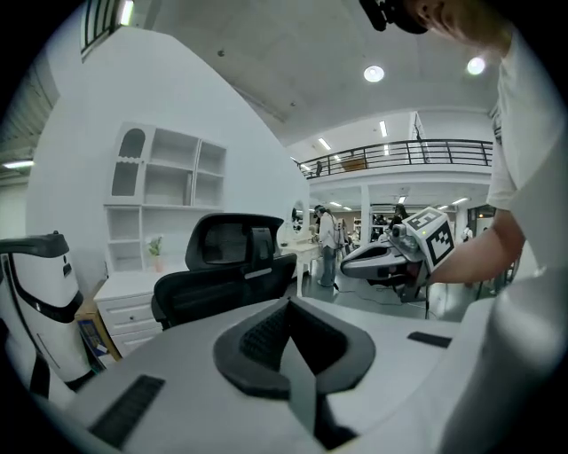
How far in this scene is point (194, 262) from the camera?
0.316 m

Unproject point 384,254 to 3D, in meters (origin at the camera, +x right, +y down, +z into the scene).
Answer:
(0.194, 0.053, 0.224)

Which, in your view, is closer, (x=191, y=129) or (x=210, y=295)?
(x=210, y=295)

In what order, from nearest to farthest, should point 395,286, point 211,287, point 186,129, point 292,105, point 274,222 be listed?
point 395,286 < point 211,287 < point 274,222 < point 186,129 < point 292,105

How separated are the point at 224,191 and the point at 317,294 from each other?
6.309 feet

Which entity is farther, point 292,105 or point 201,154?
point 292,105

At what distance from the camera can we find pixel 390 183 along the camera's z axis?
306.3cm

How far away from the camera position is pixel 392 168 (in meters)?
2.841

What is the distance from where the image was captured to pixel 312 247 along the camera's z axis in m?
2.071

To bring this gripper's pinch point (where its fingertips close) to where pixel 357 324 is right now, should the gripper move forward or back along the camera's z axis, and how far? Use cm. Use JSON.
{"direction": "back", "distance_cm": 4.7}

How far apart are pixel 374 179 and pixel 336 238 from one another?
2638 millimetres

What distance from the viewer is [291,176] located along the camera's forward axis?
87.59 inches

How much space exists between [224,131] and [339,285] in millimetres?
2853

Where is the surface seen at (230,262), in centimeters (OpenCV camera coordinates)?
(-15.7, 9.9, 35.8)

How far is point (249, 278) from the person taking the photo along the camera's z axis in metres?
0.368

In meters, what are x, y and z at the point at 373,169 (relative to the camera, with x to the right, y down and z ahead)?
(2.455, -1.620, 3.188)

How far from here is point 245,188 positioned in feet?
4.747

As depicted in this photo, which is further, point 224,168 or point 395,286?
point 224,168

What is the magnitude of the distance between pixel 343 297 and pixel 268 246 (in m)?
1.984

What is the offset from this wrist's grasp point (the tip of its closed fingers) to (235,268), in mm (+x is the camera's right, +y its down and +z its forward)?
(-140, 55, 223)

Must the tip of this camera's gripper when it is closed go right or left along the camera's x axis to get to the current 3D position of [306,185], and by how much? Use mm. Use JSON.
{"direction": "right", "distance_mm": 427}

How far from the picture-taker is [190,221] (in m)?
1.065

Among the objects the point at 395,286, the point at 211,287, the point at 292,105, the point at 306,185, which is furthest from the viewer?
the point at 292,105

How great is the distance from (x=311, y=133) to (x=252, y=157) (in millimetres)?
5329

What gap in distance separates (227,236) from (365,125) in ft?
22.145

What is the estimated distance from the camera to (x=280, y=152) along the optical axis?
200.0 centimetres

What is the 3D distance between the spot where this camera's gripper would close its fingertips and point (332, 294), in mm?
2182
